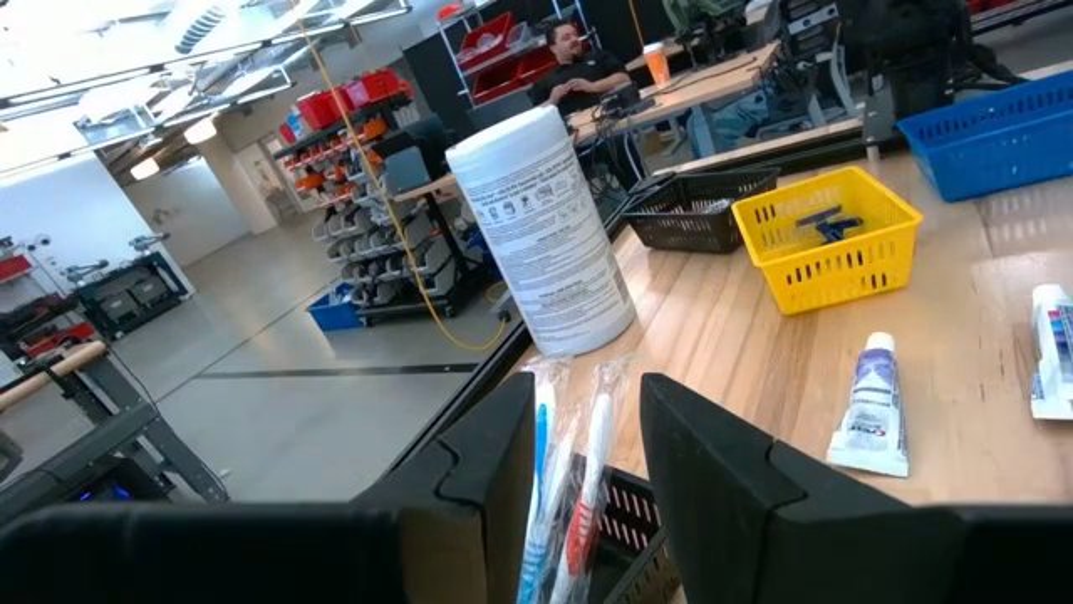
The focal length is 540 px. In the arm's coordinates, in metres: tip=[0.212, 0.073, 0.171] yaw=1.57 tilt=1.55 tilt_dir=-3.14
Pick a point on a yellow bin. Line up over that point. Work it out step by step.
Yellow bin: pixel (822, 275)
Spot straight below the gripper: below the picture
Gap right in the picture ≈ 0.164 m
Gap up in the picture ≈ 0.289 m
Picture right, in the arm's axes = (cos(yaw), sin(yaw)) = (cos(1.57), sin(1.57)) = (0.001, 1.000)
Picture up, in the arm's axes = (-sin(yaw), cos(yaw)) = (-1.000, 0.001)
Move = gap right × picture right + gap up × picture up = 0.164 × (0.001, 1.000) + 0.289 × (-1.000, 0.001) = (-0.289, 0.164) m
Target = tip + move = (0.212, 0.073) + (-0.289, 0.164) = (-0.077, 0.237) m
Length of the move = √((-0.289)² + 0.164²) = 0.332 m
Lined up before moving (within 0.02 m)? 0.332 ≥ 0.02, so no
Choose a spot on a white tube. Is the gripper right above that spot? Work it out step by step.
White tube: pixel (865, 447)
Spot straight below the gripper: below the picture
Gap right in the picture ≈ 0.113 m
Gap up in the picture ≈ 0.147 m
Picture right, in the arm's axes = (cos(yaw), sin(yaw)) = (cos(1.57), sin(1.57)) = (0.001, 1.000)
Picture up, in the arm's axes = (-sin(yaw), cos(yaw)) = (-1.000, 0.001)
Move = gap right × picture right + gap up × picture up = 0.113 × (0.001, 1.000) + 0.147 × (-1.000, 0.001) = (-0.147, 0.113) m
Target = tip + move = (0.212, 0.073) + (-0.147, 0.113) = (0.065, 0.186) m
Length of the move = √((-0.147)² + 0.113²) = 0.185 m
Lined up (within 0.02 m)? 0.185 ≥ 0.02, so no
